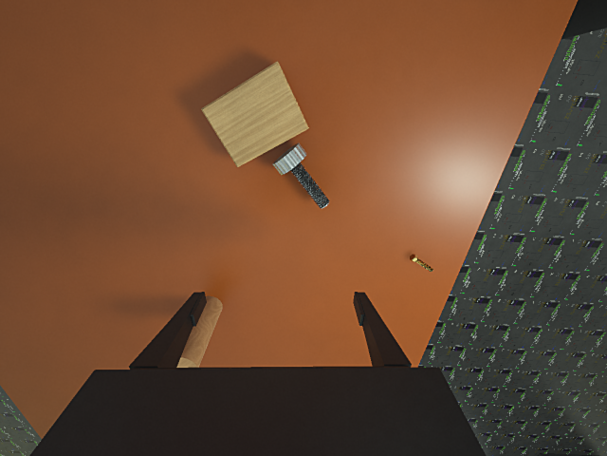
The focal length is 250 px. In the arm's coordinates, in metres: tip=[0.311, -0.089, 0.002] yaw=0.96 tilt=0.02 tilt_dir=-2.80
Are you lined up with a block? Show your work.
Block: pixel (256, 115)
Where the gripper would land: (287, 238)
Gap right in the picture ≈ -0.018 m
Gap up in the picture ≈ 0.099 m
Picture right, in the arm's axes = (cos(yaw), sin(yaw)) = (cos(0.96), sin(0.96)) = (0.574, 0.819)
Picture up, in the arm's axes = (-sin(yaw), cos(yaw)) = (-0.819, 0.574)
Move = gap right × picture right + gap up × picture up = -0.018 × (0.574, 0.819) + 0.099 × (-0.819, 0.574) = (-0.091, 0.042) m
Target = tip + move = (0.311, -0.089) + (-0.091, 0.042) = (0.220, -0.047) m
Distance to move = √((-0.091)² + 0.042²) = 0.100 m
Lined up (within 0.02 m)? 0.100 ≥ 0.02, so no
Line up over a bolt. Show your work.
Bolt: pixel (301, 173)
Where the gripper would land: (287, 238)
Gap right in the picture ≈ 0.011 m
Gap up in the picture ≈ 0.061 m
Picture right, in the arm's axes = (cos(yaw), sin(yaw)) = (cos(0.96), sin(0.96)) = (0.574, 0.819)
Picture up, in the arm's axes = (-sin(yaw), cos(yaw)) = (-0.819, 0.574)
Move = gap right × picture right + gap up × picture up = 0.011 × (0.574, 0.819) + 0.061 × (-0.819, 0.574) = (-0.044, 0.044) m
Target = tip + move = (0.311, -0.089) + (-0.044, 0.044) = (0.267, -0.045) m
Distance to move = √((-0.044)² + 0.044²) = 0.062 m
Lined up to begin with (within 0.02 m)? 0.062 ≥ 0.02, so no
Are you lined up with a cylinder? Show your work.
Cylinder: pixel (201, 334)
Where the gripper would land: (287, 238)
Gap right in the picture ≈ -0.071 m
Gap up in the picture ≈ -0.072 m
Picture right, in the arm's axes = (cos(yaw), sin(yaw)) = (cos(0.96), sin(0.96)) = (0.574, 0.819)
Picture up, in the arm's axes = (-sin(yaw), cos(yaw)) = (-0.819, 0.574)
Move = gap right × picture right + gap up × picture up = -0.071 × (0.574, 0.819) + (-0.072) × (-0.819, 0.574) = (0.018, -0.099) m
Target = tip + move = (0.311, -0.089) + (0.018, -0.099) = (0.329, -0.188) m
Distance to move = √(0.018² + (-0.099)²) = 0.101 m
Lined up (within 0.02 m)? 0.101 ≥ 0.02, so no
